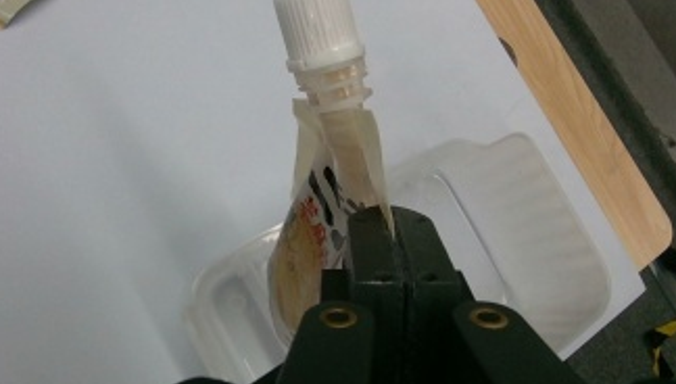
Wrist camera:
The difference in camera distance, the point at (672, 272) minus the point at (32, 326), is 879 mm.
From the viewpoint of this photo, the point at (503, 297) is 353 mm away.
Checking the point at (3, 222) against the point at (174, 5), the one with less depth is the point at (3, 222).
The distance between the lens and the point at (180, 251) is 304 mm.
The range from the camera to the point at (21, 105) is 304 mm.
